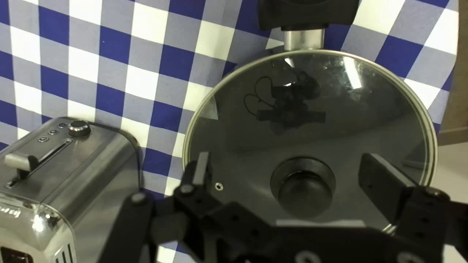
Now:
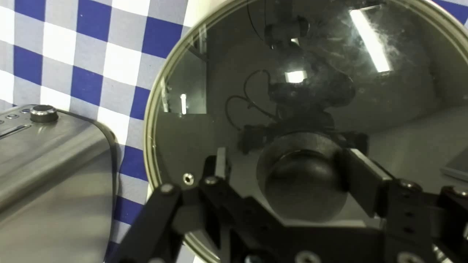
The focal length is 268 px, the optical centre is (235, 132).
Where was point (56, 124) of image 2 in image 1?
[91, 136]
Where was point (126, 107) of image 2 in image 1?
[146, 118]
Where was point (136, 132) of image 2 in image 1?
[155, 137]
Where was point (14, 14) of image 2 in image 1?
[39, 38]
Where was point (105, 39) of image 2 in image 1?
[126, 62]
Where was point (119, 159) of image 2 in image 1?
[141, 159]
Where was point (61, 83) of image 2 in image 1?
[87, 97]
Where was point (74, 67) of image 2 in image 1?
[98, 84]
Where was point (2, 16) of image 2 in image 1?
[28, 40]
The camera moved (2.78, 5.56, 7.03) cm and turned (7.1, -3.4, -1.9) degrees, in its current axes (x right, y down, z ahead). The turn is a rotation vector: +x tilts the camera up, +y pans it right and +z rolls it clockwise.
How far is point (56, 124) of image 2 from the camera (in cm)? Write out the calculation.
Same point in image 1: (91, 136)
Lens distortion: small
Without the rotation = (91, 136) rotated by (-7.1, 3.4, 1.9) degrees = (109, 164)
Parallax in x = 109 - 56 = 53 px
Pixels from centre = 109 - 235 = -126 px
Depth = (focal length · move right - pixels from centre · move ahead) / parallax = (268 · 2.78 - (-126) · 7.03) / 53 = (745.04 - (-885.78)) / 53 = 1630.82 / 53 = 30.8 cm
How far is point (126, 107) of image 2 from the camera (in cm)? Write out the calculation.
Same point in image 1: (146, 118)
Lens distortion: small
Without the rotation = (146, 118) rotated by (-7.1, 3.4, 1.9) degrees = (163, 149)
Parallax in y = 149 - 107 = 42 px
Pixels from centre = 149 - 132 = 17 px
Depth = (focal length · move down - pixels from centre · move ahead) / parallax = (268 · 5.56 - 17 · 7.03) / 42 = (1490.08 - 119.51) / 42 = 1370.57 / 42 = 32.6 cm
